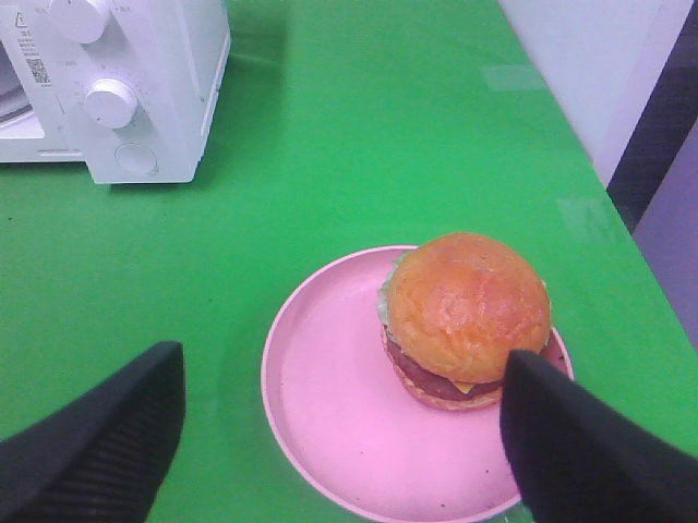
> How far from the camera would you say pixel (x=381, y=311) is?
about 14 inches
> i need the depth for pixel (x=131, y=38)
about 16 inches
> Along the viewing direction, how far away is pixel (x=343, y=147)?
about 22 inches
